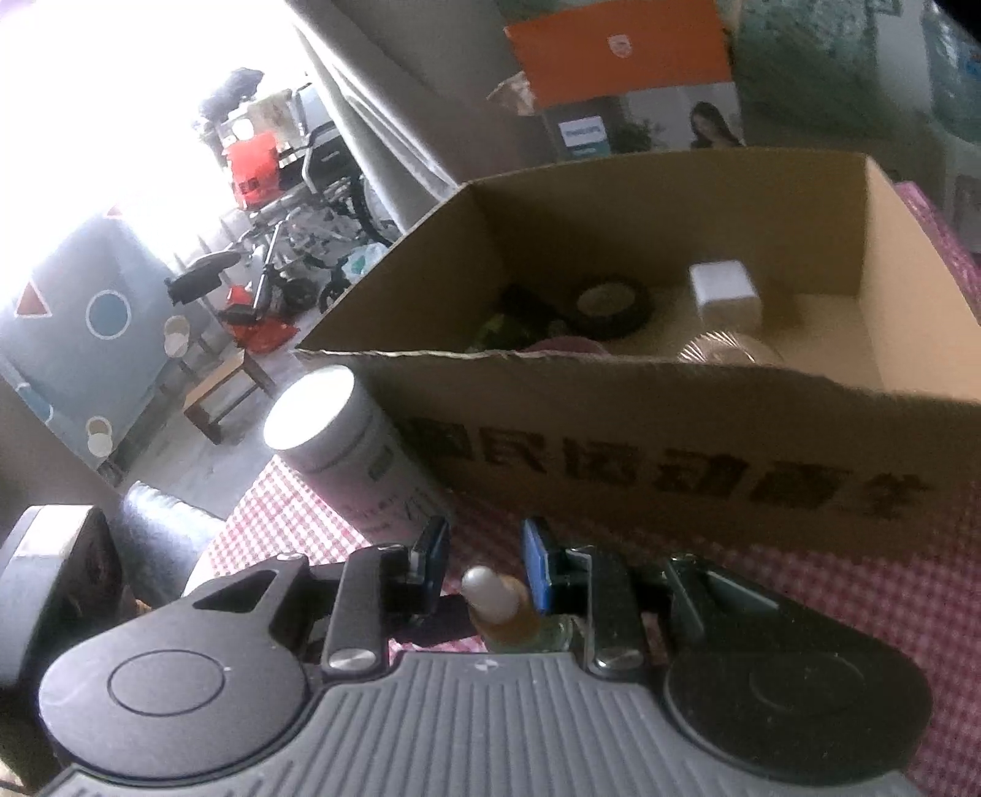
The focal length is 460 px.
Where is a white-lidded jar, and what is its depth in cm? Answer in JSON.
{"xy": [328, 430], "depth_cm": 18.5}
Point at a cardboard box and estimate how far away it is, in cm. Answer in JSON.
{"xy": [826, 452], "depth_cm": 11.8}
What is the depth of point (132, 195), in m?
1.366
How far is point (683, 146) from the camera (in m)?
0.780
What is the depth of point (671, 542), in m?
0.200
